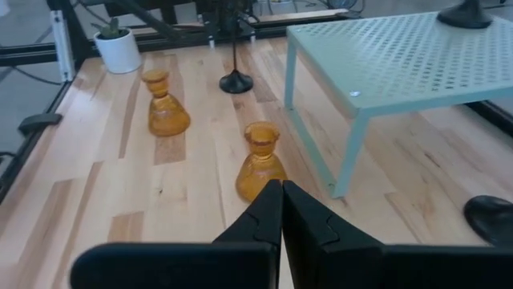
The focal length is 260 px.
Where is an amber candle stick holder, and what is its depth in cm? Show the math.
Position in the image: (168, 116)
Edge pixels: (162, 70), (171, 135)
Apparent size = sqrt((171 - 162)^2 + (135 - 70)^2) = 66 px
Real size ≈ 9.9 cm
Distance from the camera = focal length * real size / apparent size = 260 * 9.9 / 66 = 39.0 cm
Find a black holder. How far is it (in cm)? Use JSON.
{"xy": [466, 15], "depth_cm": 35.7}
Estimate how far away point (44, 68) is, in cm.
59.3
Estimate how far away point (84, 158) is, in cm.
38.3
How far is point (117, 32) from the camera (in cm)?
54.3
